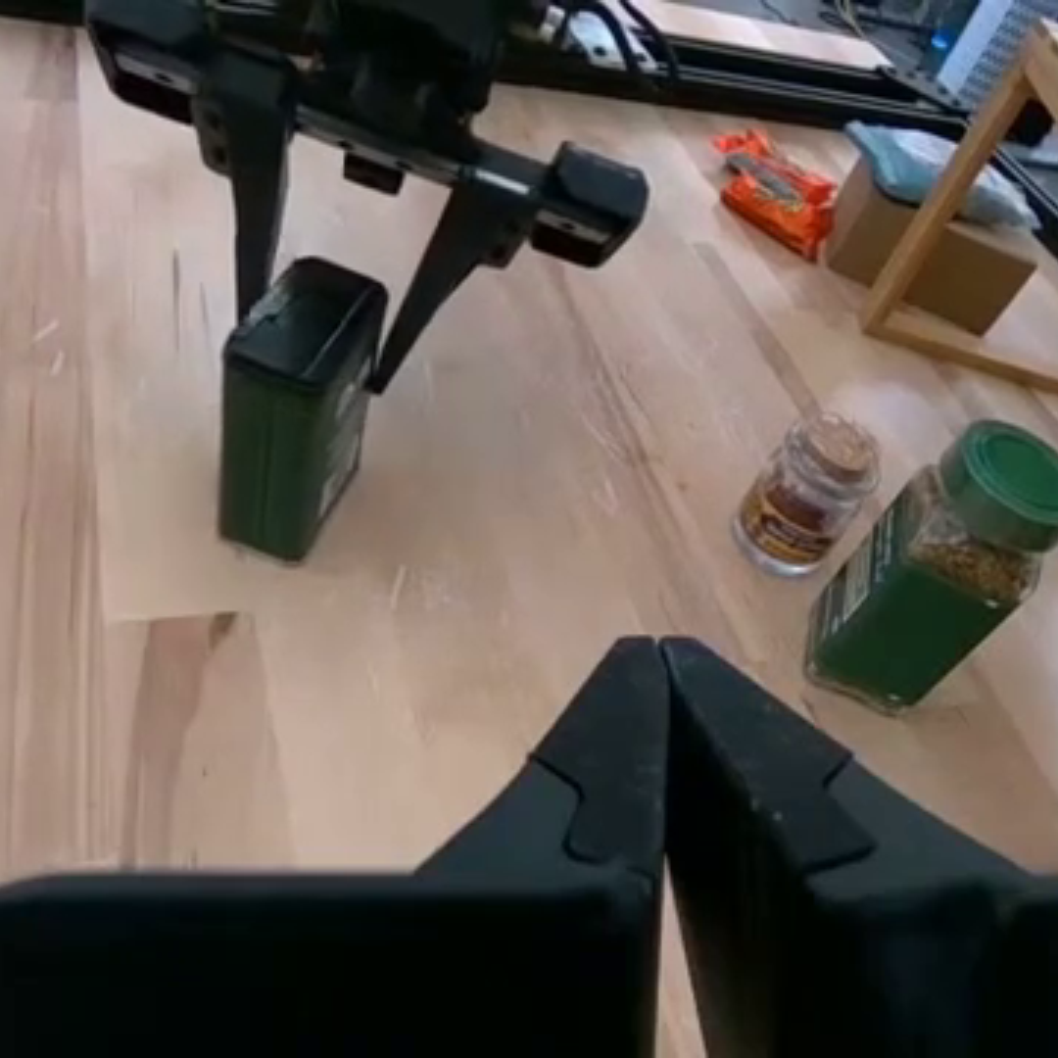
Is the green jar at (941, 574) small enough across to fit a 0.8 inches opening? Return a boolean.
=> False
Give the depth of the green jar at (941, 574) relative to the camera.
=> 11.8 inches
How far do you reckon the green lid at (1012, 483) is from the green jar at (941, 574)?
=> 1.4 inches
